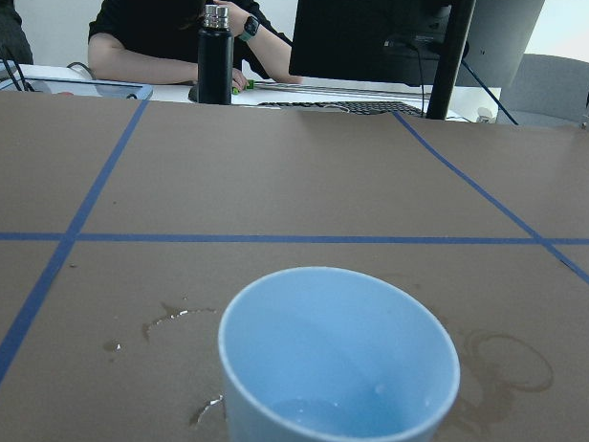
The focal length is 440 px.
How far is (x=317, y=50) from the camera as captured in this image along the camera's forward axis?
2.584ft

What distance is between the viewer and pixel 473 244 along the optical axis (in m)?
0.385

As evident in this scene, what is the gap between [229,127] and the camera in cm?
59.8

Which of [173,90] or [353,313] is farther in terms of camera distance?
[173,90]

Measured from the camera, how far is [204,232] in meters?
0.355

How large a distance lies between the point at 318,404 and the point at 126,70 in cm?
114.9

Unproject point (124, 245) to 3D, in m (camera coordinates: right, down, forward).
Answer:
(-0.125, 0.018, 0.326)

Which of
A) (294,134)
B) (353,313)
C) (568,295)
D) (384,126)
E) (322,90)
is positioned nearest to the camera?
(353,313)

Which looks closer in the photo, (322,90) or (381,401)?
(381,401)

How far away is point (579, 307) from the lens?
31.9cm

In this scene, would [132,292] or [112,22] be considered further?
[112,22]

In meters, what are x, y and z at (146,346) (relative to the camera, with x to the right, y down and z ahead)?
(-0.081, 0.069, 0.242)

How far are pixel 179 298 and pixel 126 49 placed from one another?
109.3 centimetres

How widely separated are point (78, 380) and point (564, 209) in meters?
0.485

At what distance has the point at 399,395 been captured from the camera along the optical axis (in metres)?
0.171

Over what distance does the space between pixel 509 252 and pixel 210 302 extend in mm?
260

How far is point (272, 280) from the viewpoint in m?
0.167

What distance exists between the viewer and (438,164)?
56.3 cm

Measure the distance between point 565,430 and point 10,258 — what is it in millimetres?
347

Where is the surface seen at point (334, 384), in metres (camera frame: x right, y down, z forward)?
(0.017, 0.072, 0.194)

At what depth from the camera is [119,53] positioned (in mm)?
1142

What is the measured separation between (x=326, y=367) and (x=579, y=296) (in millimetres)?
247

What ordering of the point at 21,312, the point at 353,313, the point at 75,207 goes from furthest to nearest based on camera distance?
the point at 75,207 → the point at 21,312 → the point at 353,313
